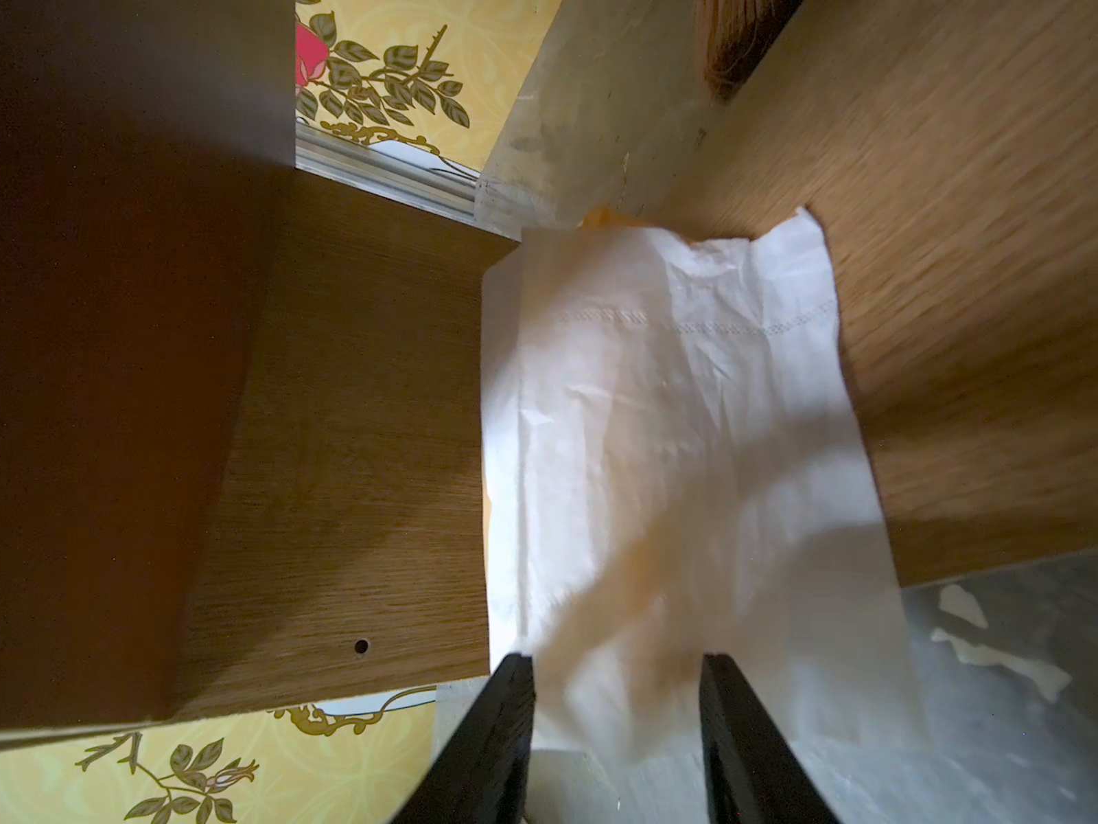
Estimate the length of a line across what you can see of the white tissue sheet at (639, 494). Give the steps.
Actual size ≈ 8.9 cm
Edges: (491, 506), (871, 476)
Size in the image = sqrt((871 - 491)^2 + (506 - 476)^2) = 381 px
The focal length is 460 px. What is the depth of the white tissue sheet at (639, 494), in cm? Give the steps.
Distance from the camera = focal length * actual size / size in the image = 460 * 8.9 / 381 = 10.7 cm
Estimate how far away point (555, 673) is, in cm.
9.7
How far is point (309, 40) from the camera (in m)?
0.462
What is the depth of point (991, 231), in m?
0.090
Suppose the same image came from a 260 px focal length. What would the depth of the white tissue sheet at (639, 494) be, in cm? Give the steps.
Distance from the camera = focal length * actual size / size in the image = 260 * 8.9 / 381 = 6.1 cm
